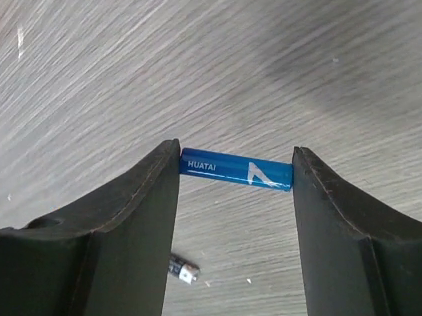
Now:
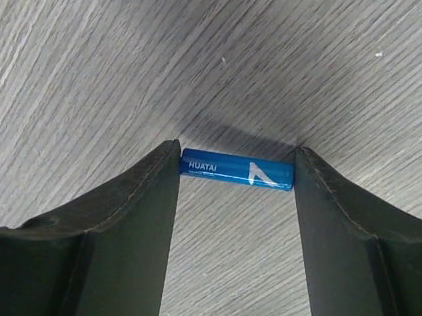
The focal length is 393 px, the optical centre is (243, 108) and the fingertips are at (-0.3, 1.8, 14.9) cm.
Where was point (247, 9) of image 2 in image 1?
[371, 25]
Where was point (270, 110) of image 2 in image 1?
[358, 115]
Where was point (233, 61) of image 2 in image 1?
[342, 64]
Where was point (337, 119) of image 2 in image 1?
[413, 142]
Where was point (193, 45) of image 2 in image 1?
[313, 40]
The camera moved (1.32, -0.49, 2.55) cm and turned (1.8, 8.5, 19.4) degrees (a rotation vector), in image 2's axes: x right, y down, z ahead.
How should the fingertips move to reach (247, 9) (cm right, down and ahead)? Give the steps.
Same point in image 1: (371, 25)
Lens distortion: small
Without the rotation = (371, 25) rotated by (-1.8, -8.5, -19.4) degrees = (278, 13)
Disparity in x = 278 − 247 = 31 px
Pixels from centre = 278 − 243 = 35 px
Depth = (focal length × move right − pixels from centre × move ahead) / disparity = (393 × 1.32 − 35 × 2.55) / 31 = (518.76 − 89.25) / 31 = 429.51 / 31 = 13.9 cm
Right of the camera = (x − centre x) × depth / focal length = (247 − 243) × 13.9 / 393 = 0.1 cm
Down from the camera = (y − centre y) × depth / focal length = (9 − 108) × 13.9 / 393 = -3.5 cm
From the fingertips = (right, down, depth) − fingertips = (0.1, -3.5, 13.9) − (-0.3, 1.8, 14.9) = (0.4, -5.3, -1.0) cm
Would closing now pinch that exact spot? no
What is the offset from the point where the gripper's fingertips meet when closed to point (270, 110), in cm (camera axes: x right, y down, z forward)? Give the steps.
Same point in image 1: (358, 115)
Lens distortion: small
Without the rotation = (358, 115) rotated by (-1.8, -8.5, -19.4) degrees = (296, 99)
Disparity in x = 296 − 270 = 26 px
Pixels from centre = 296 − 243 = 53 px
Depth = (focal length × move right − pixels from centre × move ahead) / disparity = (393 × 1.32 − 53 × 2.55) / 26 = (518.76 − 135.15) / 26 = 383.61 / 26 = 14.8 cm
Right of the camera = (x − centre x) × depth / focal length = (270 − 243) × 14.8 / 393 = 1.0 cm
Down from the camera = (y − centre y) × depth / focal length = (110 − 108) × 14.8 / 393 = 0.1 cm
From the fingertips = (right, down, depth) − fingertips = (1.0, 0.1, 14.8) − (-0.3, 1.8, 14.9) = (1.3, -1.7, -0.1) cm
Would closing now pinch that exact spot? maybe
